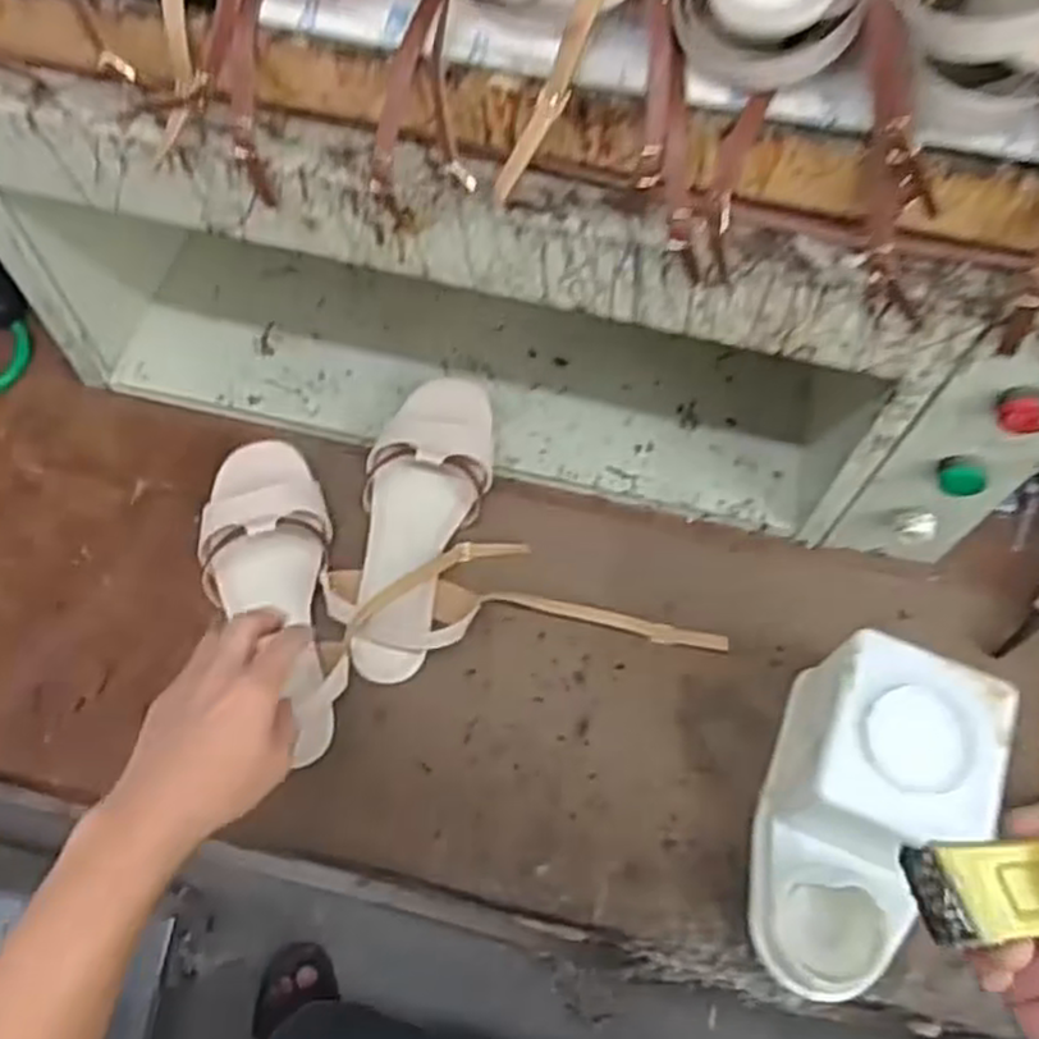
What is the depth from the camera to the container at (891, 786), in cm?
56.0
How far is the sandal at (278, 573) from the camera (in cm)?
65.2
